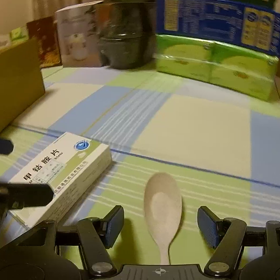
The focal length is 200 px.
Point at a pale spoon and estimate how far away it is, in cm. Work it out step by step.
Position in the image: (163, 209)
Opposite edges: (145, 219), (182, 216)
Size in pixels = sqrt((182 - 145)**2 + (219 - 216)**2) = 37 px
Real size ~ 3.0 cm
Distance from the camera = focal length * real size / size in pixels = 200 * 3.0 / 37 = 16.2 cm
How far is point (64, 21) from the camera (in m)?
0.387
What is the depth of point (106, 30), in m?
0.386
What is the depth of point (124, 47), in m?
0.400
